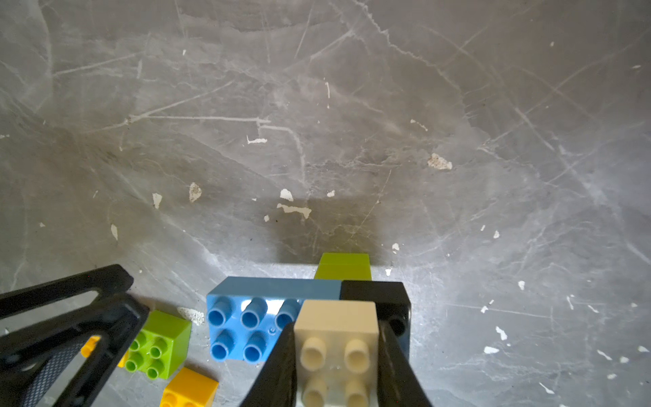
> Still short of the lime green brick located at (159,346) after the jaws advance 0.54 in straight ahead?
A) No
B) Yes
B) Yes
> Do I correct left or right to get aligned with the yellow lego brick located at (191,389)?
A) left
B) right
A) left
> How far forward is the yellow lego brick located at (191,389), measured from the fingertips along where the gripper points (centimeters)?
2.9 cm
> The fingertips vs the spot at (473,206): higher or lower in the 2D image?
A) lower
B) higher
A) lower
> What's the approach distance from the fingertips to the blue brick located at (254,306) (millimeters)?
10 mm
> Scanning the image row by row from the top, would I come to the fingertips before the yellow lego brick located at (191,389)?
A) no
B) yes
B) yes
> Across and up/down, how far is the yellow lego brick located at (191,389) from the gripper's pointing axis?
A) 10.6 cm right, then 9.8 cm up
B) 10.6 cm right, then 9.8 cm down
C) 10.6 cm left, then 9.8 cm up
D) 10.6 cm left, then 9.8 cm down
D) 10.6 cm left, then 9.8 cm down
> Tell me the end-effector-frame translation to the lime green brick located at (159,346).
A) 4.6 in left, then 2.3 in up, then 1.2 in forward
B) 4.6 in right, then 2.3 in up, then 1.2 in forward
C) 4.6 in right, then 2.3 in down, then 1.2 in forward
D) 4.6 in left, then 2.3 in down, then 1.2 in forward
D) 4.6 in left, then 2.3 in down, then 1.2 in forward
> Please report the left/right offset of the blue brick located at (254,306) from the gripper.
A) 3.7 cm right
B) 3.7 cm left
B) 3.7 cm left
